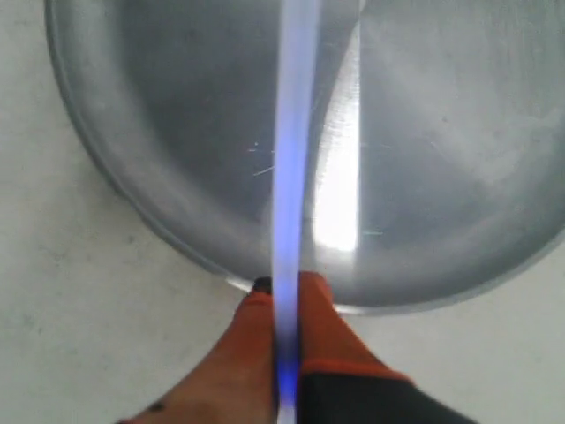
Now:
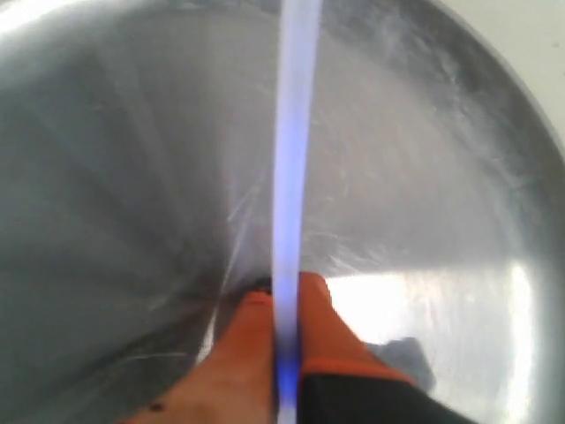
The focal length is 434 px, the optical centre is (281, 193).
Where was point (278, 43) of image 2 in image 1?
out of view
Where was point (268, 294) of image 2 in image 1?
on the gripper
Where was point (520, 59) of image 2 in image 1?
out of view
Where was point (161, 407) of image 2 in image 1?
on the gripper
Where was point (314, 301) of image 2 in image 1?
on the gripper
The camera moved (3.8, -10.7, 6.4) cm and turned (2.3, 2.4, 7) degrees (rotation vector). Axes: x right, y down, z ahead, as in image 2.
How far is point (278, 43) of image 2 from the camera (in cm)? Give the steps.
In image 1: out of view, so can't triangulate
Depth by eye ~ 14.7 cm
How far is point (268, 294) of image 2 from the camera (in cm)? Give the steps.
In image 1: it moves with the camera, so can't triangulate
Depth by eye ~ 10.4 cm
